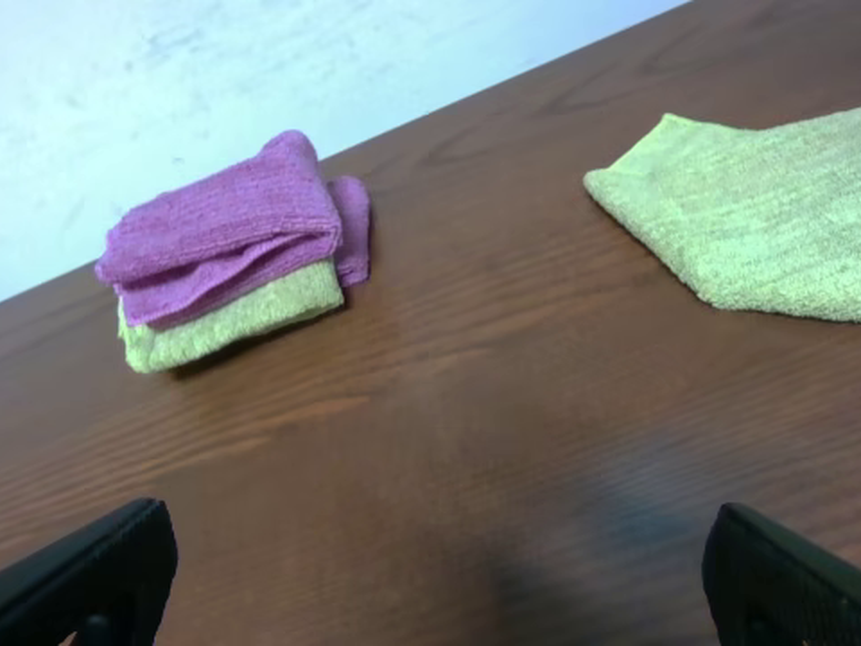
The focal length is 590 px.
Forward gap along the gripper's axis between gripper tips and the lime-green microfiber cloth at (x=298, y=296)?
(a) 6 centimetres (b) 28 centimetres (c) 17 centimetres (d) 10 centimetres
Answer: (b) 28 centimetres
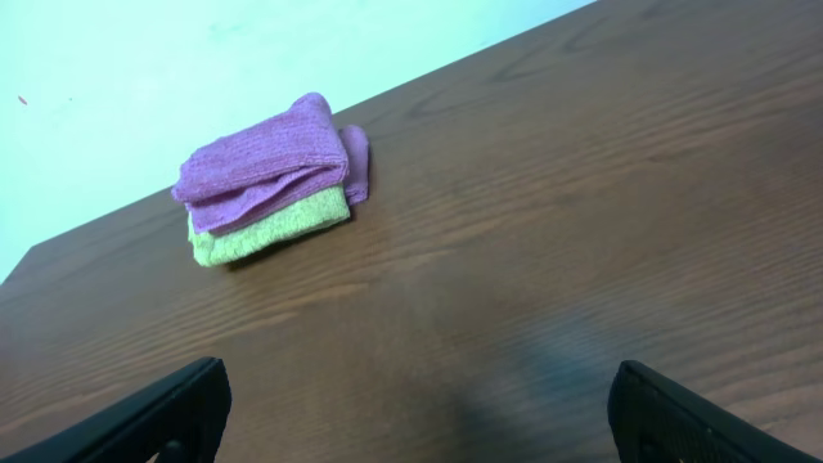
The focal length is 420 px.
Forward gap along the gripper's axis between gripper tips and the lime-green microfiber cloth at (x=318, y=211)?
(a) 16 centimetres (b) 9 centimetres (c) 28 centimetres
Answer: (c) 28 centimetres
